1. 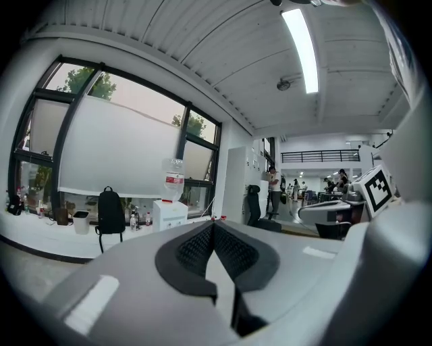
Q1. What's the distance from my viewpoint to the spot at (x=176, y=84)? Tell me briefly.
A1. Maybe 1.31m.

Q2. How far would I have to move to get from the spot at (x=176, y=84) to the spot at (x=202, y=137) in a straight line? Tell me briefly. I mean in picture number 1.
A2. ~1.12m

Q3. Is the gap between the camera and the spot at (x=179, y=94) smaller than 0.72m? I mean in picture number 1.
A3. No.

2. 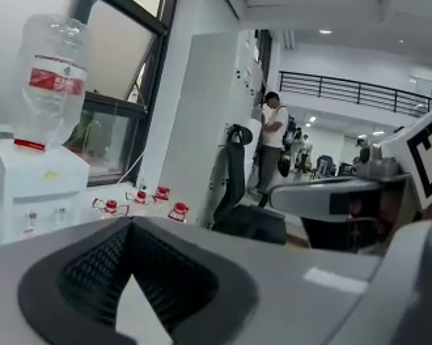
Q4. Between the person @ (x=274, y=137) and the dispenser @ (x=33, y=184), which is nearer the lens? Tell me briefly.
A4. The dispenser.

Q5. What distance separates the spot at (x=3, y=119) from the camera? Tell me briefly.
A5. About 0.63m from the camera.

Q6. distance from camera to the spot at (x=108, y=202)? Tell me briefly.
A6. Depth: 1.05m.

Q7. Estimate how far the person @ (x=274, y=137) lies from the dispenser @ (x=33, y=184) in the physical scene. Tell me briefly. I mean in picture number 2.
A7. My estimate is 2.90m.

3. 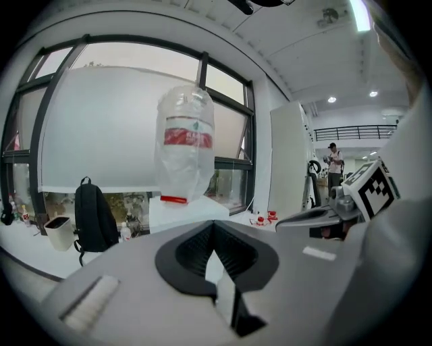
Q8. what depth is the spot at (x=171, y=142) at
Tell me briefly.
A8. Maybe 0.32m.

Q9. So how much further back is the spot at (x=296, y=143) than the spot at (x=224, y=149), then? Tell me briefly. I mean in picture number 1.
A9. Around 3.99m, I think.

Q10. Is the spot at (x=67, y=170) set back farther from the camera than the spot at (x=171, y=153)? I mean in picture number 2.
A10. No.

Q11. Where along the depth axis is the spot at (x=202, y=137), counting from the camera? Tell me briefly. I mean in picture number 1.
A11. Close to 2.08m.

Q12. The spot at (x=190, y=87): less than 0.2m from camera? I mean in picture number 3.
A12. No.

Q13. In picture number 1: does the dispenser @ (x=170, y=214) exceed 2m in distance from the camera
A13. No.

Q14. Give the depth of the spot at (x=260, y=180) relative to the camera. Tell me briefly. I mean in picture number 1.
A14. About 2.27m from the camera.

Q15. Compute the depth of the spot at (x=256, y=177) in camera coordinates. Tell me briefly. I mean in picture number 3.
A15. Maybe 1.42m.

